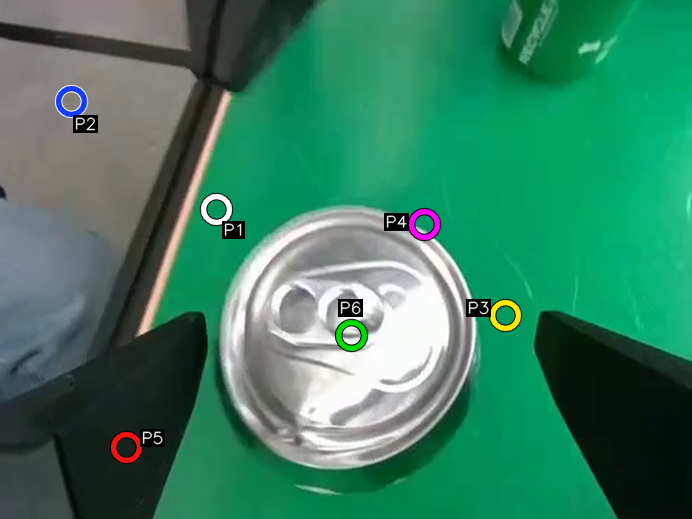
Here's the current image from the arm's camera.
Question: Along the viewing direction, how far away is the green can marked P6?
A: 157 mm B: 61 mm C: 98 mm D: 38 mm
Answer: C: 98 mm

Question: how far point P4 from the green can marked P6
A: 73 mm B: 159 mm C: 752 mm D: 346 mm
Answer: B: 159 mm

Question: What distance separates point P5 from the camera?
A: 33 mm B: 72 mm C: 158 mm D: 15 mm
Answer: B: 72 mm

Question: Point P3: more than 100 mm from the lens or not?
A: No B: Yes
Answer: B: Yes

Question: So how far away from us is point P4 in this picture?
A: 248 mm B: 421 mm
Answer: A: 248 mm

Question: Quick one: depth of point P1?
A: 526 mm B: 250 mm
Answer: B: 250 mm

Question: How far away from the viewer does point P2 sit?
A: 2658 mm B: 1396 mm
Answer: B: 1396 mm

